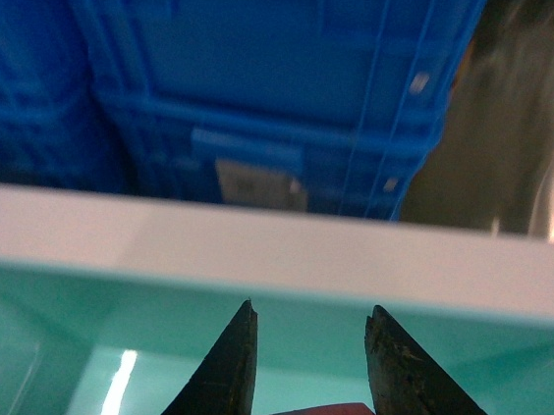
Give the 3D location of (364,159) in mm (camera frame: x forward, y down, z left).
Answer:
(343, -41, -76)

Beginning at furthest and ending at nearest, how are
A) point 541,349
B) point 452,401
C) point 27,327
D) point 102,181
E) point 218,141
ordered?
point 102,181, point 218,141, point 27,327, point 541,349, point 452,401

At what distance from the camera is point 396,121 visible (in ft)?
1.020

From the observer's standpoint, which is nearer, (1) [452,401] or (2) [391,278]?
(1) [452,401]

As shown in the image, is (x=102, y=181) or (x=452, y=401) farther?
(x=102, y=181)

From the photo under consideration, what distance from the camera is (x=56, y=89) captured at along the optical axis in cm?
34.1

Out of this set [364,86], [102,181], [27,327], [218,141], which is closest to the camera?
[27,327]

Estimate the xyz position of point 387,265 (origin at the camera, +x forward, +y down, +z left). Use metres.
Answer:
(0.306, 0.046, -0.086)

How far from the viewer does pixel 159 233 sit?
32.7cm

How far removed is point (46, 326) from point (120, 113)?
0.695ft

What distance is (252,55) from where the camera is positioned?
29.9 centimetres

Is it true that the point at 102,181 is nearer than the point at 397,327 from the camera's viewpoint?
No

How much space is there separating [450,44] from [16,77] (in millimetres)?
332

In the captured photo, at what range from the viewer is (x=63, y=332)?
0.247 metres

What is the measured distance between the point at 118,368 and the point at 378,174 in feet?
0.844

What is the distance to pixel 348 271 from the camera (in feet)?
0.997

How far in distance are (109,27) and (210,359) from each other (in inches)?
12.34

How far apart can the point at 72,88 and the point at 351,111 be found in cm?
24.6

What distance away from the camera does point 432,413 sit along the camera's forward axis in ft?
0.211

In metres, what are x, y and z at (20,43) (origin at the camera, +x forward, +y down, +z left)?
(0.303, -0.125, 0.195)

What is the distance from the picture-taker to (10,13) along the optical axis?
0.289 m

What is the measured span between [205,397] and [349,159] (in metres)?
0.300

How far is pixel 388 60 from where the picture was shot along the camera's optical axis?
277 mm
